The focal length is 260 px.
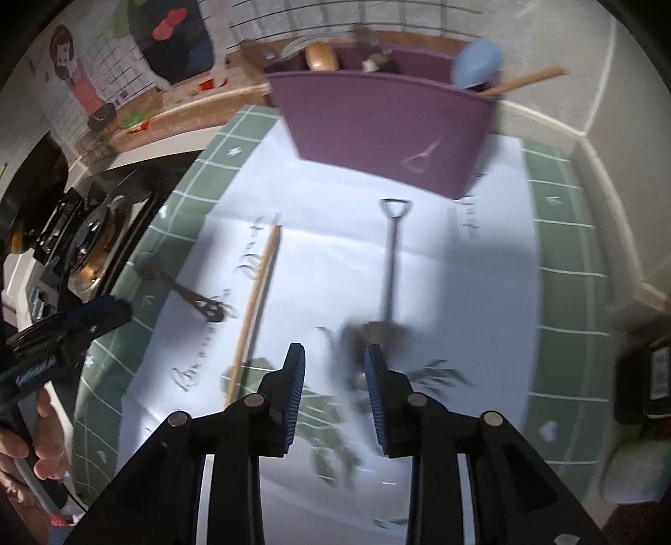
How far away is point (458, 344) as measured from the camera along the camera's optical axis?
0.15m

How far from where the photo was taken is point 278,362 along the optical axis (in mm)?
165

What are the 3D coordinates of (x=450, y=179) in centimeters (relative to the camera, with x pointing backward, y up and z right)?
(-18.2, 8.6, 9.4)

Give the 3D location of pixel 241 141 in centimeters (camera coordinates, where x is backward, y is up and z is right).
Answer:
(-26.5, 17.4, -11.3)

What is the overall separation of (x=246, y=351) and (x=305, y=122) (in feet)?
0.64

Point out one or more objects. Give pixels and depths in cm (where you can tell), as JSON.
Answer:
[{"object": "wooden chopstick", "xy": [256, 293], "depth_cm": 18.9}, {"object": "purple holder", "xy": [386, 125], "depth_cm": 16.4}, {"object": "blurred shovel-shaped spoon", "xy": [387, 289], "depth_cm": 17.4}, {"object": "green-bordered cloth", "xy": [562, 260]}]

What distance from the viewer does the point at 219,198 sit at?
0.775ft

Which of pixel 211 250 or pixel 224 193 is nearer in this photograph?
pixel 211 250

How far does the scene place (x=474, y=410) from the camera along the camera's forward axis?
0.429ft

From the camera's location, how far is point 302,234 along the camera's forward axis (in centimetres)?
20.4

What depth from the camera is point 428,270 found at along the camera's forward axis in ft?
0.57

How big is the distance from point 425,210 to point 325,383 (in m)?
0.15

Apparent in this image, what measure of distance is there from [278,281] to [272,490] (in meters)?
0.15

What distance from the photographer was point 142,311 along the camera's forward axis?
196 millimetres

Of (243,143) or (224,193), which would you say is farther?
(243,143)

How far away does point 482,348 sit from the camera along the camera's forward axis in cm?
14.6

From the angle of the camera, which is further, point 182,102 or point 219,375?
point 182,102
